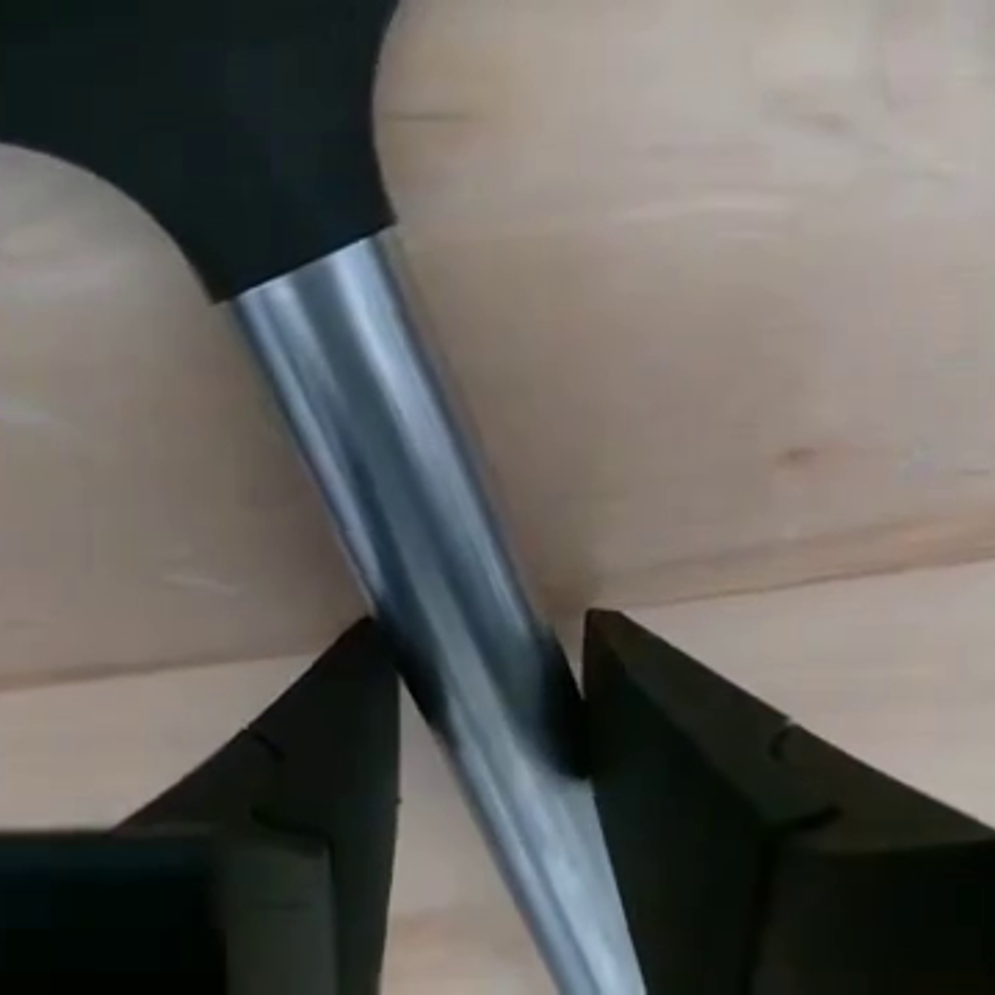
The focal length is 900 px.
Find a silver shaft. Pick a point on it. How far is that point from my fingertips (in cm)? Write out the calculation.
Where the fingertips would meet: at (493, 663), depth ≈ 11.0 cm
Silver shaft: at (327, 321), depth ≈ 7.7 cm
Ahead = object depth - fingertip depth = 7.7 - 11.0 = -3.3 cm
Right of the fingertips ≈ -1.7 cm
Down from the fingertips ≈ -3.5 cm
Straight-line distance = √(ahead² + right² + down²) = √((-3.3)² + (-1.7)² + (-3.5)²) = 5.1 cm
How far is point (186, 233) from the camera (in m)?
0.074
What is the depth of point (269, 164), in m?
0.073
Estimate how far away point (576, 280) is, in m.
0.085
